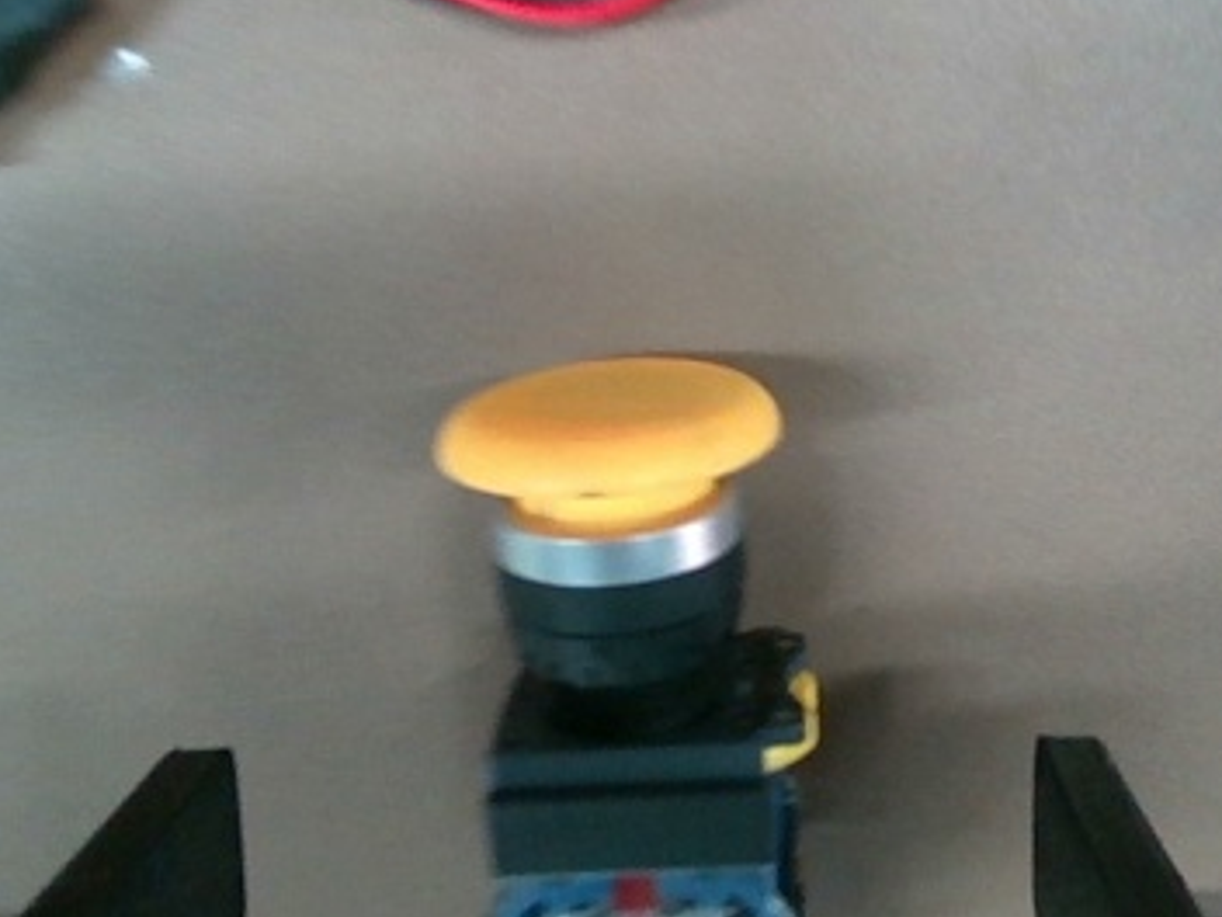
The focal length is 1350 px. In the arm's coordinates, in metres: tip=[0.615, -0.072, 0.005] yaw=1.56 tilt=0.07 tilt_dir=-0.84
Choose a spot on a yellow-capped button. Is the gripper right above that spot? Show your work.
Yellow-capped button: pixel (616, 720)
Spot straight below the gripper: (645, 774)
Error right in the picture ≈ -0.002 m
Error up in the picture ≈ 0.011 m
Picture right, in the arm's axes = (cos(yaw), sin(yaw)) = (cos(1.56), sin(1.56)) = (0.011, 1.000)
Picture up, in the arm's axes = (-sin(yaw), cos(yaw)) = (-1.000, 0.011)
Move = error right × picture right + error up × picture up = -0.002 × (0.011, 1.000) + 0.011 × (-1.000, 0.011) = (-0.011, -0.002) m
New position = tip + move = (0.615, -0.072) + (-0.011, -0.002) = (0.604, -0.074) m
Length of the move = √((-0.011)² + (-0.002)²) = 0.011 m
Lined up (within 0.02 m)? 0.011 < 0.02, so yes
